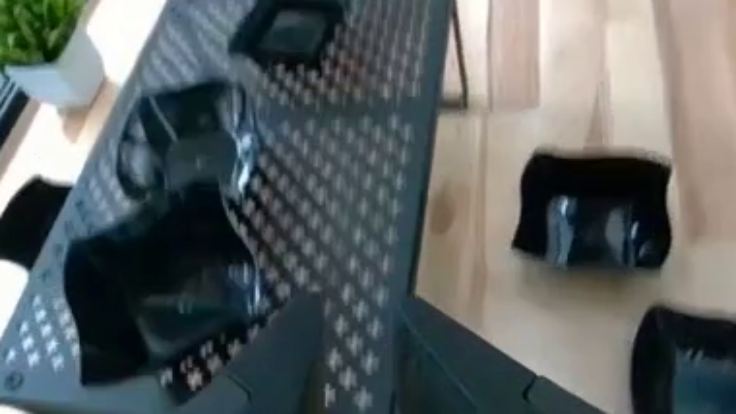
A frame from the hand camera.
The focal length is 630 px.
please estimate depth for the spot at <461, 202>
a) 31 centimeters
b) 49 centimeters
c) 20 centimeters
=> b)
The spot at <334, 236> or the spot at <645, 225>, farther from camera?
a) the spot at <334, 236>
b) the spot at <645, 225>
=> b)
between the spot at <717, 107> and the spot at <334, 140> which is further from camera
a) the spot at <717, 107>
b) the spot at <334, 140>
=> a)
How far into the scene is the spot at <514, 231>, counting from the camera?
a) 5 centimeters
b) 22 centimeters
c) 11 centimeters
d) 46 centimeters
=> d)
